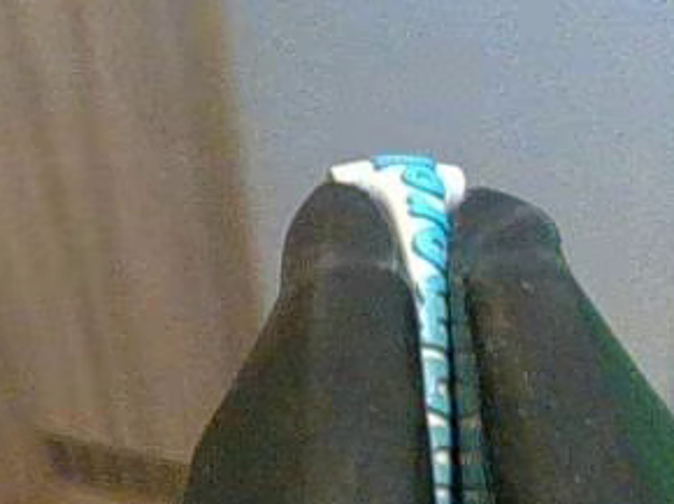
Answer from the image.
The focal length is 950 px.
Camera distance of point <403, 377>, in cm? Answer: about 6.6 centimeters
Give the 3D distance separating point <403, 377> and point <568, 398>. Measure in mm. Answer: about 11 millimeters
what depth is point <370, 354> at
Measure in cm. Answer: about 6.7 centimeters
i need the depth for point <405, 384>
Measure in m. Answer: about 0.066 meters
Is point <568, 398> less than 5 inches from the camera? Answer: yes
